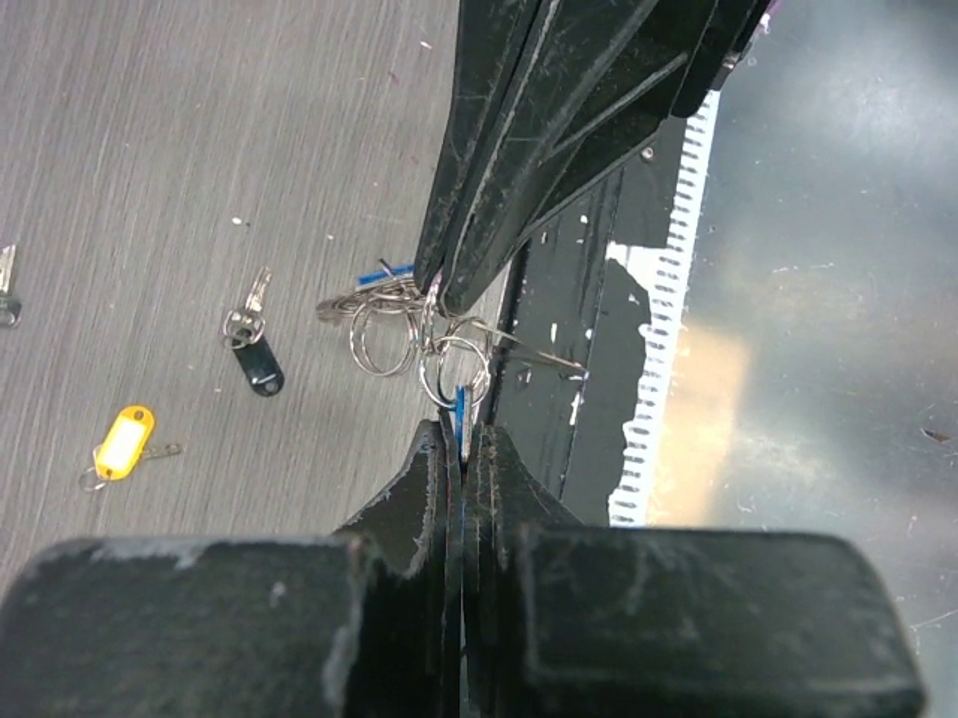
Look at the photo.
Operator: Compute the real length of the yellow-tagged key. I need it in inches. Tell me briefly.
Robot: 2 inches, roughly.
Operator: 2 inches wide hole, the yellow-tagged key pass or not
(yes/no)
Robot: yes
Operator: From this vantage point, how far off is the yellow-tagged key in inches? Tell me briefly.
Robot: It's 14 inches away.
